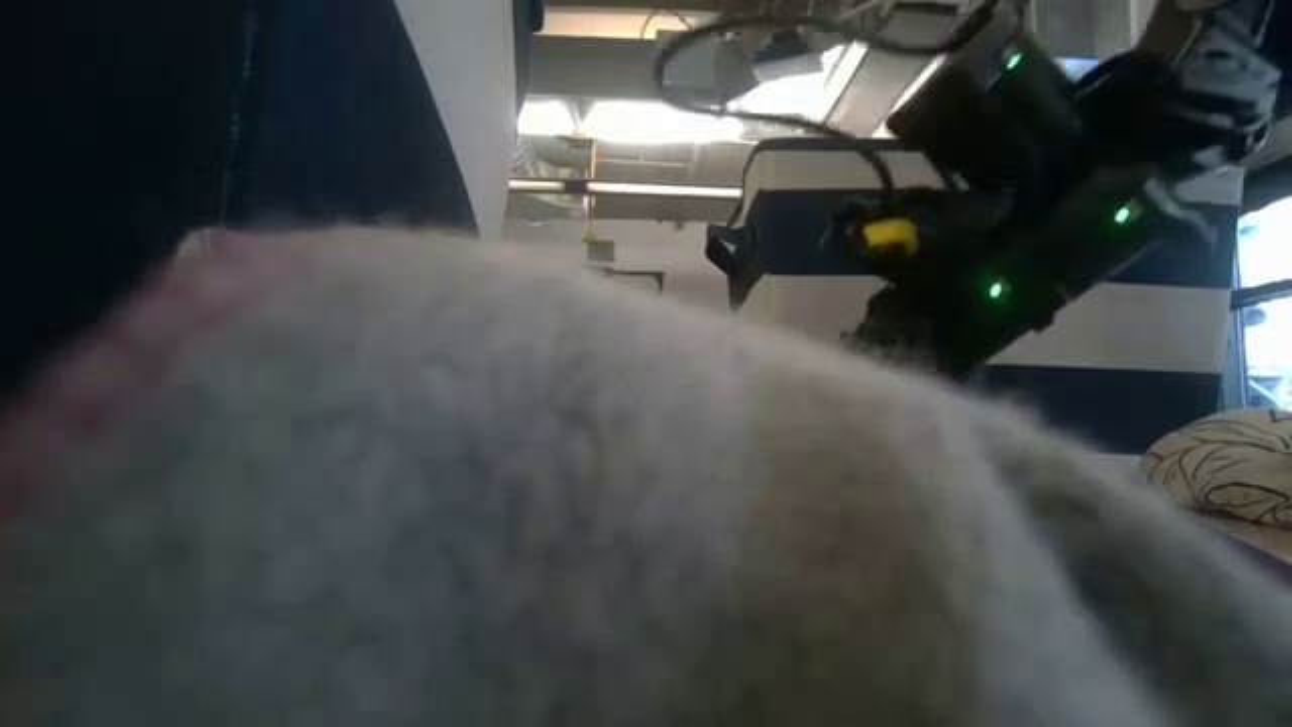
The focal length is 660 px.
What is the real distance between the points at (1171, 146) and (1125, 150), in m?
0.021
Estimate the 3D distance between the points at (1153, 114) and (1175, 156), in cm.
2.2
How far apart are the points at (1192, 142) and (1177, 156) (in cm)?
0.8
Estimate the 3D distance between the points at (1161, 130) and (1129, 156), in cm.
2.0
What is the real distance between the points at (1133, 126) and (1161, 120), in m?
0.014
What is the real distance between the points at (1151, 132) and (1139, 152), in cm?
1.1
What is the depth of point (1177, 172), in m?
0.316
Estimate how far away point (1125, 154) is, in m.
0.325
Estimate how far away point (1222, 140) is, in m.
0.304
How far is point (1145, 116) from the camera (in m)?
0.310
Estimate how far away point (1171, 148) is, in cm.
30.6
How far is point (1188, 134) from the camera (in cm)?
30.4
